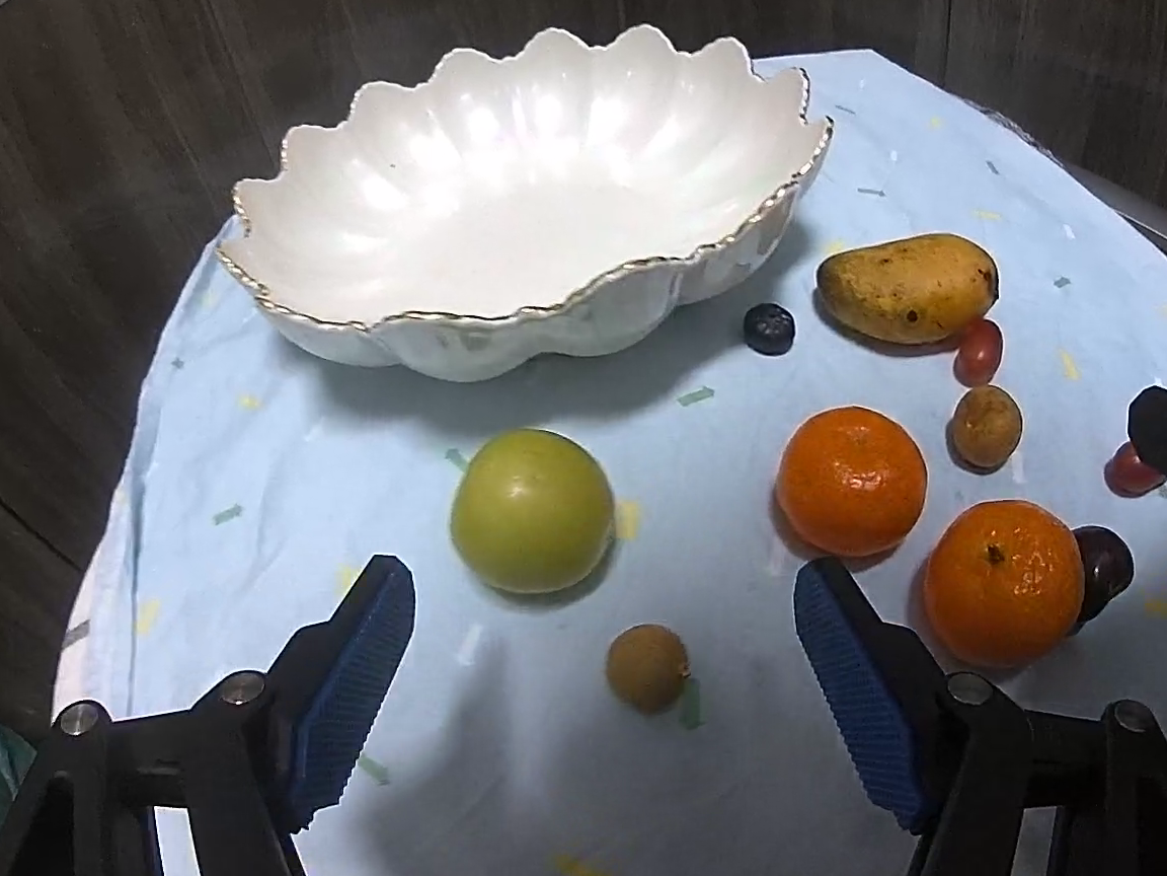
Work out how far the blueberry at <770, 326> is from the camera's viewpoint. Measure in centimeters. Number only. 23
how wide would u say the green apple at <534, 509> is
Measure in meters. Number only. 0.04
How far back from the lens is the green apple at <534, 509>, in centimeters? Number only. 16
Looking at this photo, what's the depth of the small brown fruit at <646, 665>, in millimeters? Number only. 147
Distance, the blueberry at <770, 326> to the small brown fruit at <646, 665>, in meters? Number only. 0.14
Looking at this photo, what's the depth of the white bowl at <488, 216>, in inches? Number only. 13
